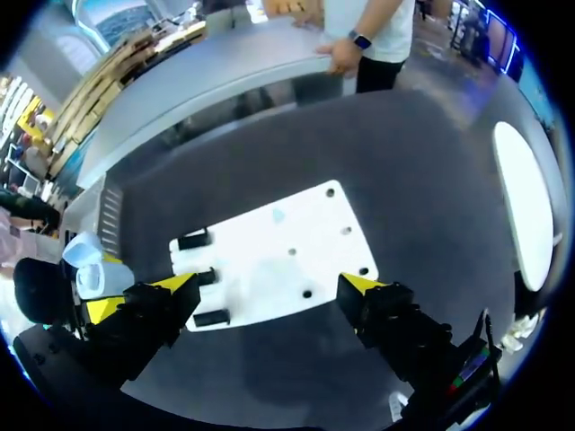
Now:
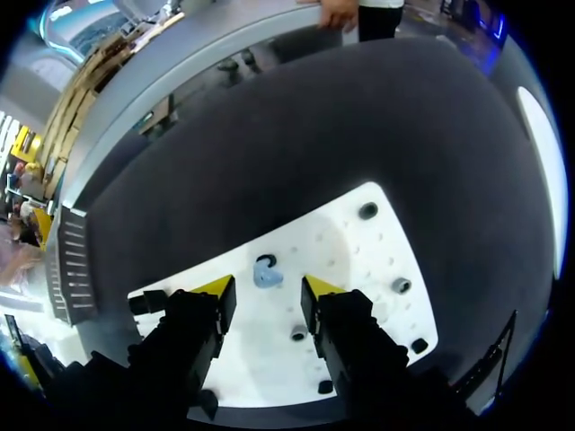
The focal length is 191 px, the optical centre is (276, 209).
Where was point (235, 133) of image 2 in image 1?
[263, 146]
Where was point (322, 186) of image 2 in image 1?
[307, 180]
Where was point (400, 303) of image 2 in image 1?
[345, 241]
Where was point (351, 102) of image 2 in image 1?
[330, 137]
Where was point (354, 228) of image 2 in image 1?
[321, 200]
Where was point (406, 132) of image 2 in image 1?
[359, 156]
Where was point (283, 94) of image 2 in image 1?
[292, 128]
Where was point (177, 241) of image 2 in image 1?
[219, 203]
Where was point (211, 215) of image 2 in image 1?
[245, 189]
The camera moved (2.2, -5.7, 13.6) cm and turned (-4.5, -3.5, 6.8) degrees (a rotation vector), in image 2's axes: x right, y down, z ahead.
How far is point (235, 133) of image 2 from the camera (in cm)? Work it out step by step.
Same point in image 1: (263, 146)
Lens distortion: too large to triangulate
Estimated depth ~ 18.0 cm
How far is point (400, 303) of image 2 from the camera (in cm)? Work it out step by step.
Same point in image 1: (345, 241)
Lens distortion: too large to triangulate
Estimated depth ~ 10.4 cm
